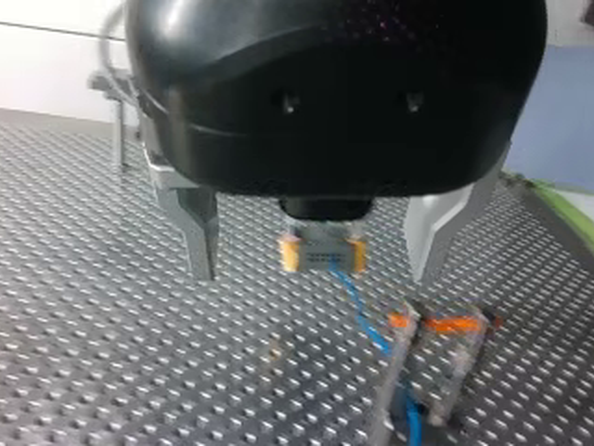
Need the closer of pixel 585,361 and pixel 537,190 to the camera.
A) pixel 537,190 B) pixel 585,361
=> B)
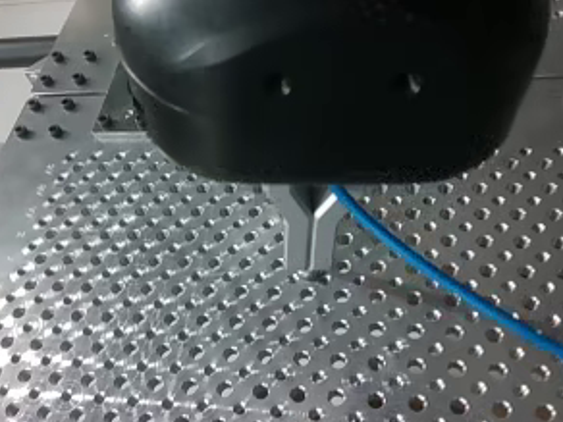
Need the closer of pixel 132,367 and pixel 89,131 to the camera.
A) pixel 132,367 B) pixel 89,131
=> A)
